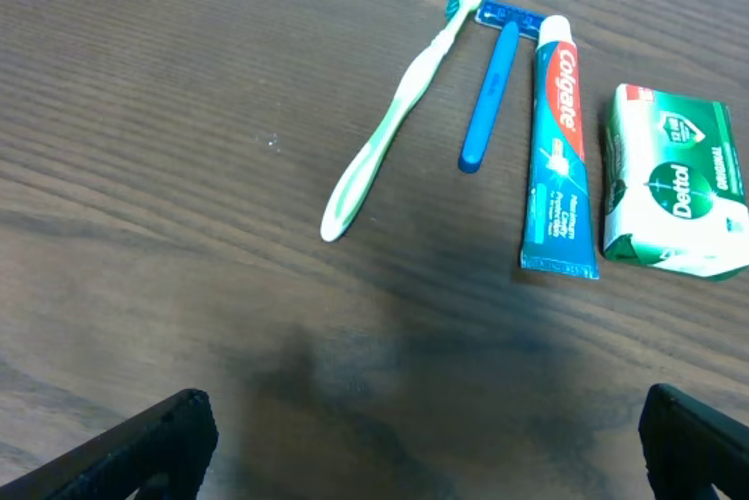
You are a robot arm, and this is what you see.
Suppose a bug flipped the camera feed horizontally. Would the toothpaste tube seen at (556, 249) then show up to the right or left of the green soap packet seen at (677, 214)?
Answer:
right
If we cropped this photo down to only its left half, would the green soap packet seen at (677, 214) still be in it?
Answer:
no
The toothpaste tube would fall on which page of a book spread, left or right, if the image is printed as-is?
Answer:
right
